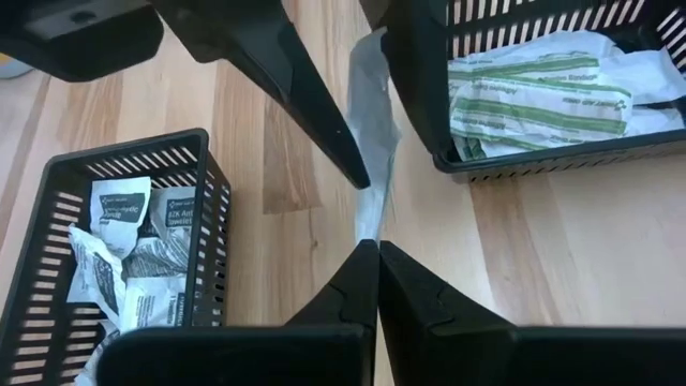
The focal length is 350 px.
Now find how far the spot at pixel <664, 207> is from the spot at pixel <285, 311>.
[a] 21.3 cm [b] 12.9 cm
[a] 21.3 cm
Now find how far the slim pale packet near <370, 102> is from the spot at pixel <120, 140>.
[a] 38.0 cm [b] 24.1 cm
[b] 24.1 cm
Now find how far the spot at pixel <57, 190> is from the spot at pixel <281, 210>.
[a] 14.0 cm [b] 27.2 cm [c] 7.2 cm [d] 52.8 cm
[a] 14.0 cm
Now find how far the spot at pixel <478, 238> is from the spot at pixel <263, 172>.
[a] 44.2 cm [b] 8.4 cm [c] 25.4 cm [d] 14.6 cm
[d] 14.6 cm
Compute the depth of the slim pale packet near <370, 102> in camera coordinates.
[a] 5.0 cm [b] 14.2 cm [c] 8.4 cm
[b] 14.2 cm
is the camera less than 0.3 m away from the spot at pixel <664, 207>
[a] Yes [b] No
[a] Yes
